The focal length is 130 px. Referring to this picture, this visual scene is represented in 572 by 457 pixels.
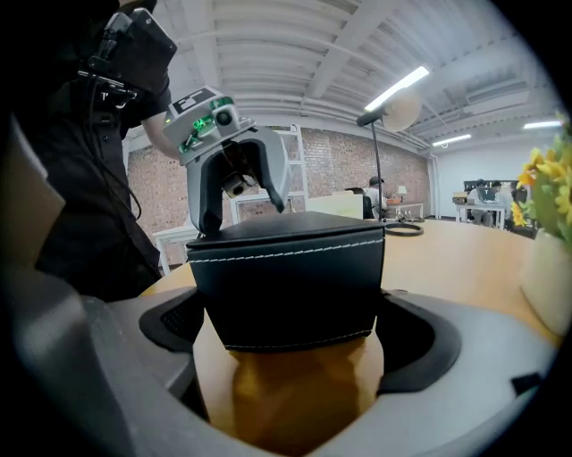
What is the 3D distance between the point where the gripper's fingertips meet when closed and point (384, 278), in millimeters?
147

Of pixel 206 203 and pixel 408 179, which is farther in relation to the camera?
pixel 408 179

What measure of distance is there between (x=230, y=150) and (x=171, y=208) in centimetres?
259.7

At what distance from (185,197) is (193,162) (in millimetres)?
2452

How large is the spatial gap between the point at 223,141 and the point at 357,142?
11.455ft

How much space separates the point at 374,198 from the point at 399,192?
4.299ft

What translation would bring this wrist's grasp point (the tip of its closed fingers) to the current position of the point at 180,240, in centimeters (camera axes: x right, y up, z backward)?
(-115.9, -10.2, -113.5)

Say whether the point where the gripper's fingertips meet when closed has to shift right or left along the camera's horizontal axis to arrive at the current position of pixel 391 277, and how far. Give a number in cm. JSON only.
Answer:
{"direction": "right", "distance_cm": 15.1}

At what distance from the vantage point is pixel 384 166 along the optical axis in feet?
9.283

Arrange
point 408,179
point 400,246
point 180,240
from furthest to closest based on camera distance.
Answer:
point 408,179 → point 180,240 → point 400,246

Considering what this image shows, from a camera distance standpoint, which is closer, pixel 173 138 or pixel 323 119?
pixel 173 138

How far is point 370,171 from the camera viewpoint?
106.23 inches

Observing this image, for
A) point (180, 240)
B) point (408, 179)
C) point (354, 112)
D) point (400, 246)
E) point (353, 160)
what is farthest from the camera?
point (408, 179)

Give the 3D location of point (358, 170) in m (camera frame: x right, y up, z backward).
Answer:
(1.546, 1.221, -2.610)

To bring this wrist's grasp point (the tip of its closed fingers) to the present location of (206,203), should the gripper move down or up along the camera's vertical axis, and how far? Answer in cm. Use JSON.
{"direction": "up", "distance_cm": 7.1}

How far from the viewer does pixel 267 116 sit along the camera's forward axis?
6.749 ft

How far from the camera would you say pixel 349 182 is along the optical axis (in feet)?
8.365

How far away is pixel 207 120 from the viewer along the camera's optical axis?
120 mm

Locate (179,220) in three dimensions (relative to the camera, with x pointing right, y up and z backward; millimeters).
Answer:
(-1826, 91, -1929)

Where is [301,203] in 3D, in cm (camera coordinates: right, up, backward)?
(24.5, 40.1, -229.9)

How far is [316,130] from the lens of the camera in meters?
2.322

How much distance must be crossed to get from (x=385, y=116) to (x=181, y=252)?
2354mm

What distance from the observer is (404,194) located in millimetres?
2399

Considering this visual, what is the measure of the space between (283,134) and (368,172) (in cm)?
220.9

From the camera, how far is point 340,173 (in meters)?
2.493

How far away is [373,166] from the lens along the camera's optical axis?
2717 millimetres

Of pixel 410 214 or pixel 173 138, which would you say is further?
pixel 410 214
